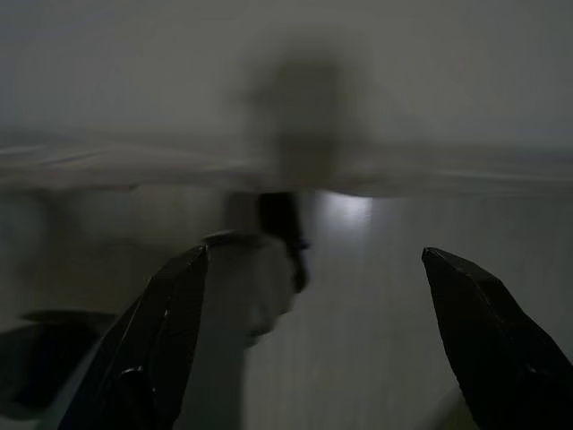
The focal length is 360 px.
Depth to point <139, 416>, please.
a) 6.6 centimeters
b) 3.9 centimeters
a) 6.6 centimeters
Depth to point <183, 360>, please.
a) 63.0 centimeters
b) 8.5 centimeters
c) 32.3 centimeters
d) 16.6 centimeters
b) 8.5 centimeters
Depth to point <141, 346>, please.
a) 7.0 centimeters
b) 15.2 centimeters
a) 7.0 centimeters
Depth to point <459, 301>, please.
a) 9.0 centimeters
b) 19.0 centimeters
a) 9.0 centimeters
